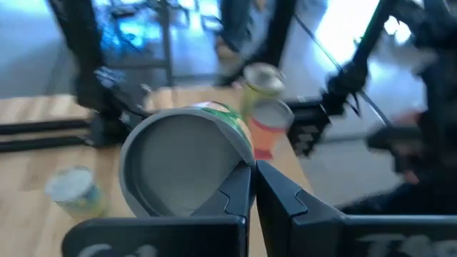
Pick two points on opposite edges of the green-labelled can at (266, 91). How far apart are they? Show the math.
True size ≈ 5.8 cm
Opposite edges: (244, 90), (280, 93)
Apparent size = √((280 - 244)² + (93 - 90)²) = 36 px
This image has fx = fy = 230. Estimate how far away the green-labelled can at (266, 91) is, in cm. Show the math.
Distance = focal length × true size / apparent size = 230 × 5.8 / 36 = 37.1 cm
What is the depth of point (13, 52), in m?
2.10
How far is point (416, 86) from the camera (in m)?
2.21
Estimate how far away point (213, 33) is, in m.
2.56
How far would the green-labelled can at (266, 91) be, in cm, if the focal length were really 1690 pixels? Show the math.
Distance = focal length × true size / apparent size = 1690 × 5.8 / 36 = 272.3 cm
